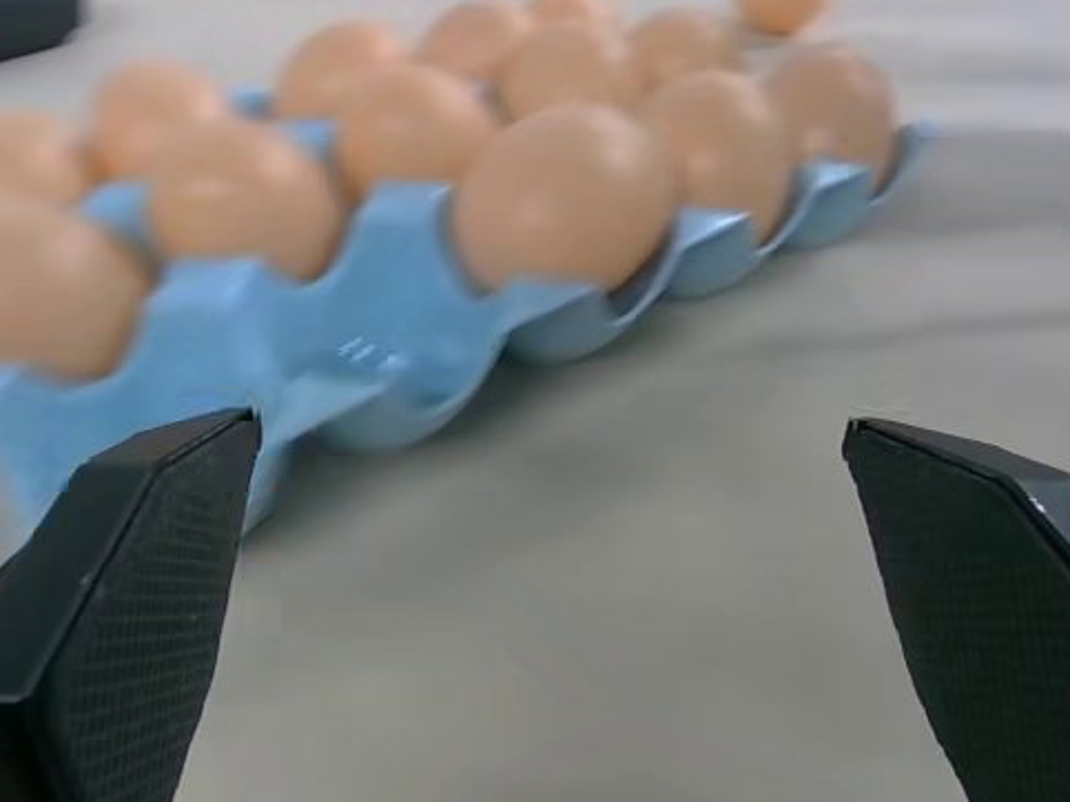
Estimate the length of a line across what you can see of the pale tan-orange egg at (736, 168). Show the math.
Real span ≈ 4.4 cm
Opposite edges: (691, 75), (769, 236)
Span in pixels = sqrt((769 - 691)^2 + (236 - 75)^2) = 179 px
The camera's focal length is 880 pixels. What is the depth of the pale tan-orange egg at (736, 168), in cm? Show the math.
Depth = focal length * real span / span in pixels = 880 * 4.4 / 179 = 21.6 cm
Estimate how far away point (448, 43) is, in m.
0.26
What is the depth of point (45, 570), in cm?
6.4
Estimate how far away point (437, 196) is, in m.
0.19
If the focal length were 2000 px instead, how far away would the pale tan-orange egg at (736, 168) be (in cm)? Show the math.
Depth = focal length * real span / span in pixels = 2000 * 4.4 / 179 = 49.2 cm
